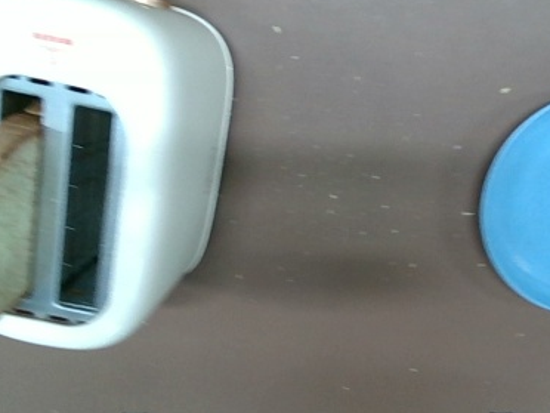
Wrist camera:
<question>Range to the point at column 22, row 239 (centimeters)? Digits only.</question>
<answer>36.1</answer>
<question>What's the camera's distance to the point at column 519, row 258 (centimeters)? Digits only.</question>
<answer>48.5</answer>
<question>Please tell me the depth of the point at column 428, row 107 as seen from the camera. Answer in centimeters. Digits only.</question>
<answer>47.3</answer>
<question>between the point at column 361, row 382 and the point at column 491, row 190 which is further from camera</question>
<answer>point at column 361, row 382</answer>
